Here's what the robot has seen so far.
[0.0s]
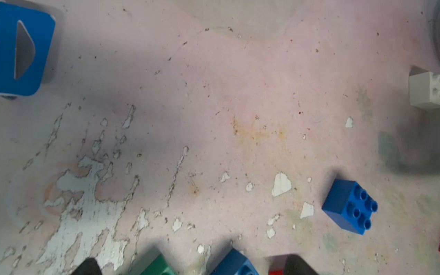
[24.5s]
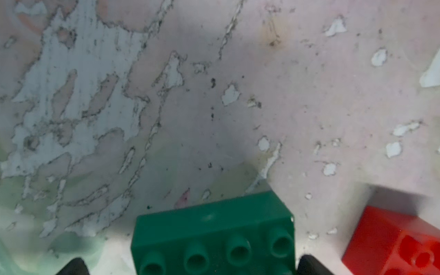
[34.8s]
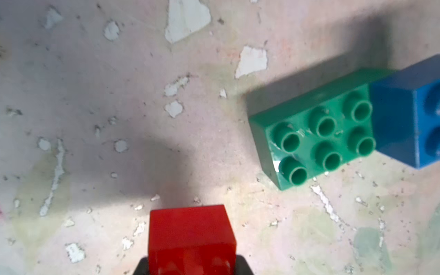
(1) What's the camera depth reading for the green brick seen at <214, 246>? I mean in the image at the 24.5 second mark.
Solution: 0.088 m
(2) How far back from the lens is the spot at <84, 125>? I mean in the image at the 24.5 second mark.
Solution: 0.085 m
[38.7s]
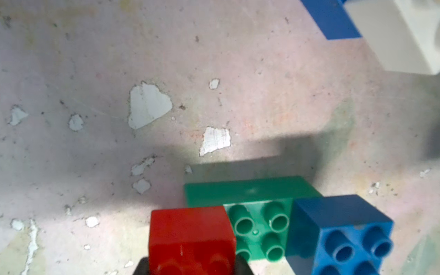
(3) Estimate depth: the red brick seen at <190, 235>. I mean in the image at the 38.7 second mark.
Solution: 0.083 m
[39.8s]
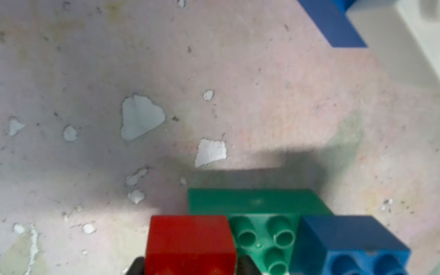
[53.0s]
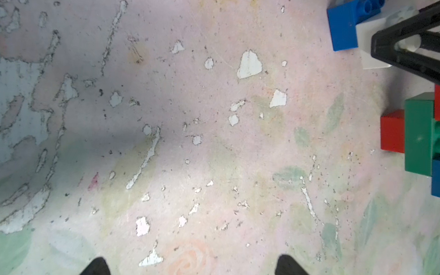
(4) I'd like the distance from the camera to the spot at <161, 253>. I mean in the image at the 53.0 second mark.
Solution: 0.156 m
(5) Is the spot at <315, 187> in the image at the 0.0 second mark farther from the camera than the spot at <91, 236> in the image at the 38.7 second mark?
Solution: yep
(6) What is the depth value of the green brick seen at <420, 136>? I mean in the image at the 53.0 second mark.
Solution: 0.220 m
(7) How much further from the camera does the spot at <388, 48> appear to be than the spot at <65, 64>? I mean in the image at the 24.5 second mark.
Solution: 0.024 m
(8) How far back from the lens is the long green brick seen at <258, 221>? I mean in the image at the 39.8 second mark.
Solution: 0.102 m
